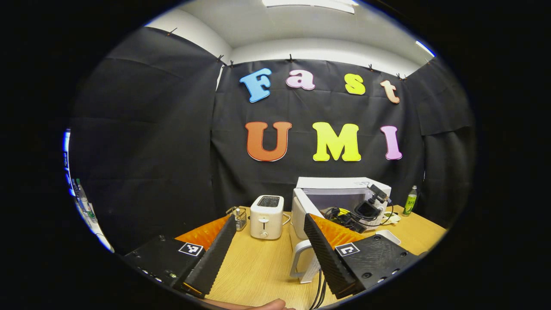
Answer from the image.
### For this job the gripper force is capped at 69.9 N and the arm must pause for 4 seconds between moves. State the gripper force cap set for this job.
The gripper force is capped at 69.9 N.

### What distance separates the point at (156,171) from the camera?
52.6 cm.

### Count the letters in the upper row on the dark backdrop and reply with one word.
Four

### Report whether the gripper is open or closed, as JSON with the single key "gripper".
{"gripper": "open"}

### Given the point at (245,102) and the white toaster at pixel (267,217), return the one closer to the camera.
The white toaster at pixel (267,217).

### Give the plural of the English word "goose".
Geese

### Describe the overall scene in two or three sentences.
A fisheye view shows a wooden table in front of black fabric hung on the walls, with colourful letters on the fabric. A white toaster, a white boxy appliance, some dark and silver equipment and a green bottle are on the table. Two gripper fingers with orange parts and black-and-white markers reach in from the bottom.

### More than 21 cm between the camera and the microwave at pixel (340,196)? Yes or no?
Yes.

